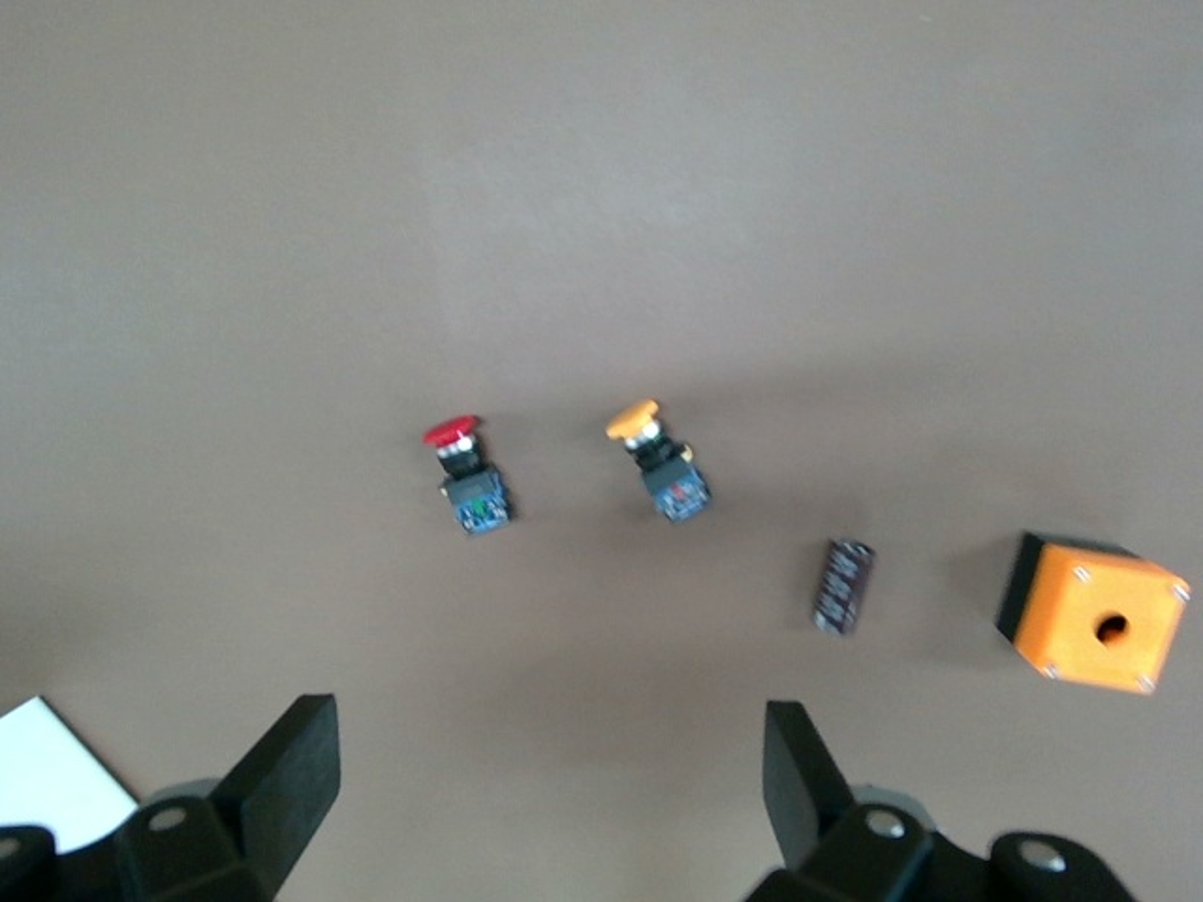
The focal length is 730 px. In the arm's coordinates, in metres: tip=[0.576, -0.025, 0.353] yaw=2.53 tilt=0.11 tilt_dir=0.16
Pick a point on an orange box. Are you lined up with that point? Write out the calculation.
Orange box: pixel (1093, 611)
Spot straight below the gripper: (623, 448)
Offset right in the picture: about 0.296 m
Offset up in the picture: about -0.099 m
Picture right, in the arm's axes = (cos(yaw), sin(yaw)) = (cos(2.53), sin(2.53)) = (-0.819, 0.574)
Picture up, in the arm's axes = (-sin(yaw), cos(yaw)) = (-0.574, -0.819)
Move = offset right * picture right + offset up * picture up = 0.296 * (-0.819, 0.574) + (-0.099) * (-0.574, -0.819) = (-0.186, 0.251) m
Target = tip + move = (0.576, -0.025) + (-0.186, 0.251) = (0.390, 0.226) m
Length of the move = sqrt((-0.186)^2 + 0.251^2) = 0.312 m
Lined up (within 0.02 m)? 0.312 >= 0.02, so no
